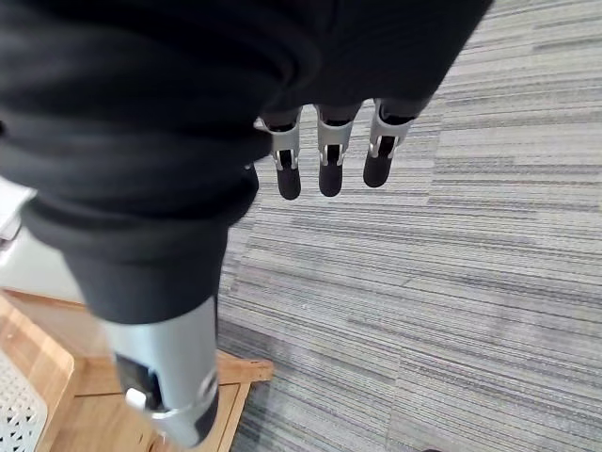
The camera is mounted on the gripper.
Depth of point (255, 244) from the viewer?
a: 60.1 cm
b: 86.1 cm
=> b
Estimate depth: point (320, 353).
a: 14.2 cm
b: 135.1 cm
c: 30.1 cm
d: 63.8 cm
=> d
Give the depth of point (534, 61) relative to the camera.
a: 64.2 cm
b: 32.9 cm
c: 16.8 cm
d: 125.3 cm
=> a
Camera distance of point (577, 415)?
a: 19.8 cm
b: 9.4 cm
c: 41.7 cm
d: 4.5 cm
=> c
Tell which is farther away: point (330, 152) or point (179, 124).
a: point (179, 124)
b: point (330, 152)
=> b
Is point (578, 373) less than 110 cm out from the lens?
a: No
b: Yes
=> b
